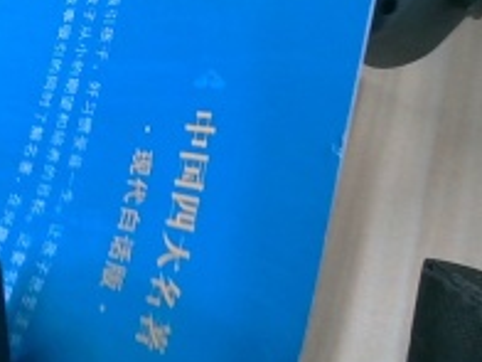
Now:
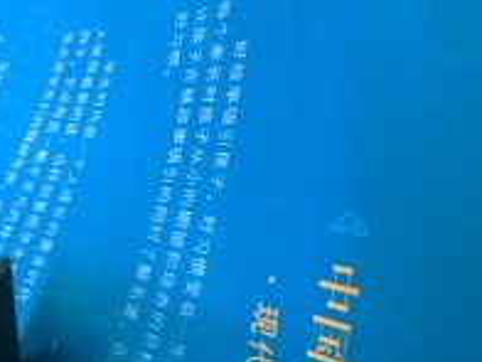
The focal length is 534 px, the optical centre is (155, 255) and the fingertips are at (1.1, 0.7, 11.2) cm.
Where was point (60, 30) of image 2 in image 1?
out of view
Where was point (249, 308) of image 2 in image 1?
[128, 154]
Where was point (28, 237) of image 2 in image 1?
out of view
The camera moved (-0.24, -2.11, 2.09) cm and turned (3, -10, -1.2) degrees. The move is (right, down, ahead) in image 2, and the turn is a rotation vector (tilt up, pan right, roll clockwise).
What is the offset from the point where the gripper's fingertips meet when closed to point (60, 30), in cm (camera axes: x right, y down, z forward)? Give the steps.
Same point in image 1: out of view, so can't triangulate
Depth by eye ≈ 13.7 cm
Right of the camera = (x - centre x) * depth / focal length = (60 - 155) * 13.7 / 534 = -2.4 cm
Down from the camera = (y - centre y) * depth / focal length = (30 - 255) * 13.7 / 534 = -5.8 cm
From the fingertips = (right, down, depth) - fingertips = (-2.4, -5.8, 13.7) - (1.1, 0.7, 11.2) = (-3.5, -6.5, 2.5) cm
Between the fingers? no
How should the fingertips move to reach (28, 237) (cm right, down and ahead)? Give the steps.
Same point in image 1: out of view, so can't triangulate
Depth by eye ≈ 11.8 cm
Right of the camera = (x - centre x) * depth / focal length = (28 - 155) * 11.8 / 534 = -2.8 cm
Down from the camera = (y - centre y) * depth / focal length = (237 - 255) * 11.8 / 534 = -0.4 cm
From the fingertips = (right, down, depth) - fingertips = (-2.8, -0.4, 11.8) - (1.1, 0.7, 11.2) = (-3.9, -1.1, 0.6) cm
Between the fingers? maybe
